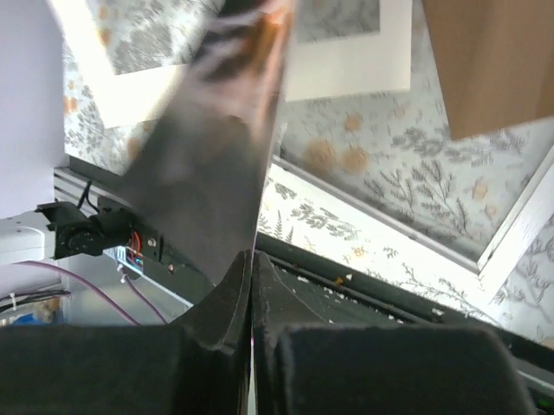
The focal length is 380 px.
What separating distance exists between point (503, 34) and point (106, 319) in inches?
32.00

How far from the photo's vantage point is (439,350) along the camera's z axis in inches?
1.27

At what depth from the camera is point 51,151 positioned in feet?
2.646

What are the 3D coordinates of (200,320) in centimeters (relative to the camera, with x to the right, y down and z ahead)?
(-1.6, 2.4, 7.8)

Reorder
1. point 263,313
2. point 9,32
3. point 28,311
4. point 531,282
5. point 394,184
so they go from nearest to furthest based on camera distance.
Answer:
point 263,313
point 531,282
point 394,184
point 9,32
point 28,311

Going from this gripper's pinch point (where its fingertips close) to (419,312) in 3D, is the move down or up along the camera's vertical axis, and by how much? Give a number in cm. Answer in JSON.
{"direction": "down", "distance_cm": 8.5}

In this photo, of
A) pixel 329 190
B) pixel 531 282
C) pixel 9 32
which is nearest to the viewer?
pixel 531 282

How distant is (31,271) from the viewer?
841mm

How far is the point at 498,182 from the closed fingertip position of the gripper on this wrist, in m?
0.264

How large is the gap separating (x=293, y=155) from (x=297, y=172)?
0.021 meters

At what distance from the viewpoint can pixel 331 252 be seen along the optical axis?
0.427 meters

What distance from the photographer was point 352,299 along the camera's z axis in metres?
0.418

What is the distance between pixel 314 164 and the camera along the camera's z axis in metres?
0.424

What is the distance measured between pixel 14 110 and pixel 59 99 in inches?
3.58

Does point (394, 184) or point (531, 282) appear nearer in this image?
point (531, 282)

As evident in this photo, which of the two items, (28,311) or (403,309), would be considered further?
(28,311)

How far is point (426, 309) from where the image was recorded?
37.4cm

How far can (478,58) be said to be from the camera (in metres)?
0.317

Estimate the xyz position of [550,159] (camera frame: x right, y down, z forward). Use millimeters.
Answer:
(199, -35, 284)

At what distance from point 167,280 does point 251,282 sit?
0.547 meters

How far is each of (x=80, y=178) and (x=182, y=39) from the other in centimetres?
41.5

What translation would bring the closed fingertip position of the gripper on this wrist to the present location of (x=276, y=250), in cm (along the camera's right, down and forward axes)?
(0.9, 3.4, 32.7)

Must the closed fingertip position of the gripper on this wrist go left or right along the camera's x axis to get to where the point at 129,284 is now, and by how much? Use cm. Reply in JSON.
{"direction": "left", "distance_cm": 27.0}

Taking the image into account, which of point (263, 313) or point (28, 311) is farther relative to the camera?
point (28, 311)

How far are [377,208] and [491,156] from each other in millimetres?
110

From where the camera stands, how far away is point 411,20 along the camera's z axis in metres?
0.344

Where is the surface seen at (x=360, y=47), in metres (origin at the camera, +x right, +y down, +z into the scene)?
(0.081, -0.158, 0.374)
